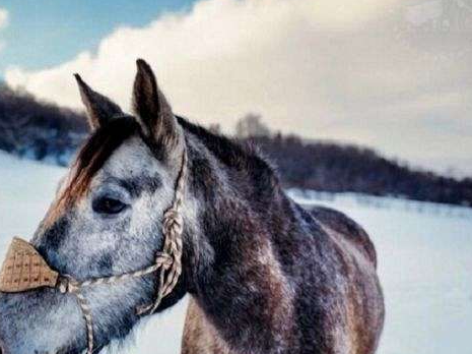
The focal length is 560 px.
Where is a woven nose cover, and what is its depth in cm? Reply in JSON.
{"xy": [23, 270], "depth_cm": 109.7}
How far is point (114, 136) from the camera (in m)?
1.186
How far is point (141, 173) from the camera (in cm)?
118.7
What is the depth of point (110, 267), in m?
1.173
